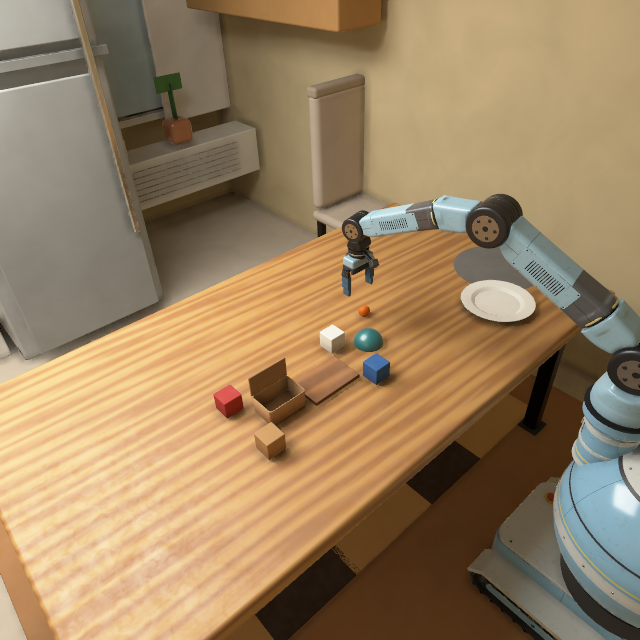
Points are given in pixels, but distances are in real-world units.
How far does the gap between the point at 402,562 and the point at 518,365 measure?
858 millimetres

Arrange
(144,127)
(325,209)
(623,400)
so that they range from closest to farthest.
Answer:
(623,400) < (325,209) < (144,127)

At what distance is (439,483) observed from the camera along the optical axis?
2.209 meters

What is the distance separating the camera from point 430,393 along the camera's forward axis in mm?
1593

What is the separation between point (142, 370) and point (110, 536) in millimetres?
580

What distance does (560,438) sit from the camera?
7.810 ft

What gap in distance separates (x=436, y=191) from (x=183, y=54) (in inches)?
81.43

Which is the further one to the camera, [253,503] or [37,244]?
[37,244]

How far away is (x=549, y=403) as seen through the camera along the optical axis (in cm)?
254.8

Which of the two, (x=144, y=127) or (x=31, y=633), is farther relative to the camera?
(x=144, y=127)

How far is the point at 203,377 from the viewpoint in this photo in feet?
5.516

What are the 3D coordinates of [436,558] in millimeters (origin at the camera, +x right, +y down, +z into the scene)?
(428, 877, 1963)

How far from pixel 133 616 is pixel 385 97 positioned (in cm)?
268.0

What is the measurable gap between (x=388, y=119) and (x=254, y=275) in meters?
1.405

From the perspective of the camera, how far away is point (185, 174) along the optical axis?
3.711 m

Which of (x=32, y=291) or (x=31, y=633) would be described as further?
(x=32, y=291)

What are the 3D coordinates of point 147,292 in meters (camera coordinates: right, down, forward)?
(-1.020, -0.163, 3.157)

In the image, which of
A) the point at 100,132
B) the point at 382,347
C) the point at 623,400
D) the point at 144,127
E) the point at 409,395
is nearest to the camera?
the point at 623,400

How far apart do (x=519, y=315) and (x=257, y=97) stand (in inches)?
107.84

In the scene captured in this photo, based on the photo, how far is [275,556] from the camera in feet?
3.959

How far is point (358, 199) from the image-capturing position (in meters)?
3.317

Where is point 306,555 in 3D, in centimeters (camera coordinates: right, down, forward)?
(-3.1, 53.4, 120.9)

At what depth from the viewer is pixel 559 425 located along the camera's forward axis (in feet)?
8.004
